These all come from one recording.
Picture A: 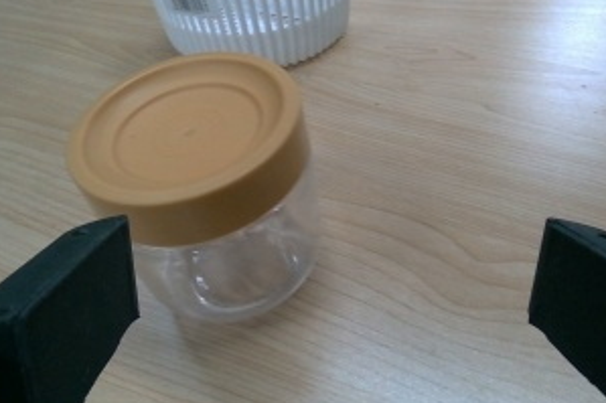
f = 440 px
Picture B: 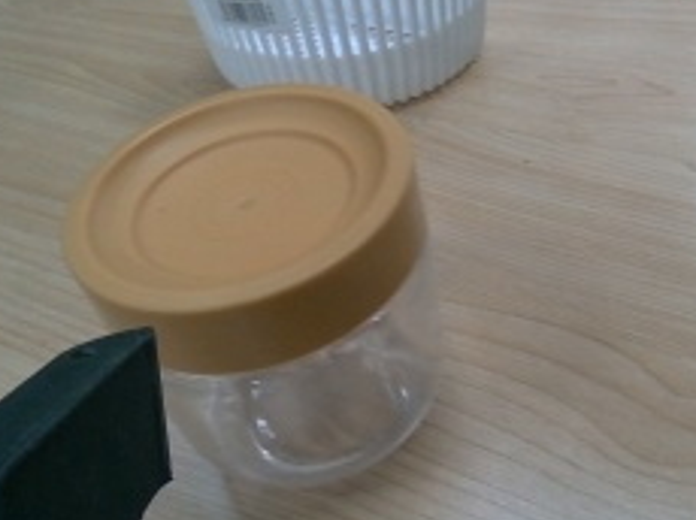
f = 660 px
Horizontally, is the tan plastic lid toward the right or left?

left

